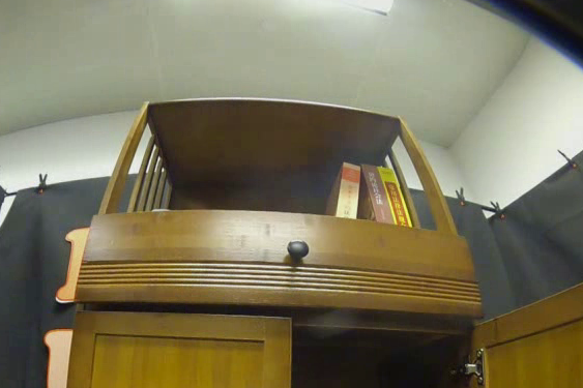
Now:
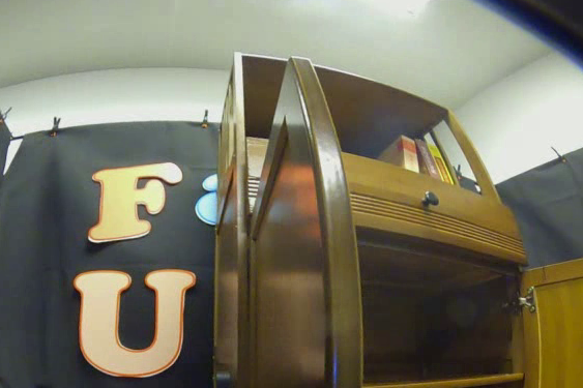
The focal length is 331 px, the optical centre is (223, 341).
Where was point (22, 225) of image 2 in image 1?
[9, 281]
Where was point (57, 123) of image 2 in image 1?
[43, 180]
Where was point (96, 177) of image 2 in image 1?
[68, 237]
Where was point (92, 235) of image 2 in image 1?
[59, 295]
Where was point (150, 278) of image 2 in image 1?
hidden
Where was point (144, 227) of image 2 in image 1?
hidden
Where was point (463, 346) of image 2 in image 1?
out of view
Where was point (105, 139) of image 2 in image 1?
[83, 195]
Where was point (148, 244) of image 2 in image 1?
hidden
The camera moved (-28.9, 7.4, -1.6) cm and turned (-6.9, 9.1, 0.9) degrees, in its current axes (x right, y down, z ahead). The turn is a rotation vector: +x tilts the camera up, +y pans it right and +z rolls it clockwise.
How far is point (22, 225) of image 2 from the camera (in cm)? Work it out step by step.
Same point in image 1: (9, 281)
Lens distortion: too large to triangulate
Depth ≈ 83.8 cm
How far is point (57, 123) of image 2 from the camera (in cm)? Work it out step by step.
Same point in image 1: (43, 180)
Lens distortion: too large to triangulate
Depth ≈ 90.8 cm
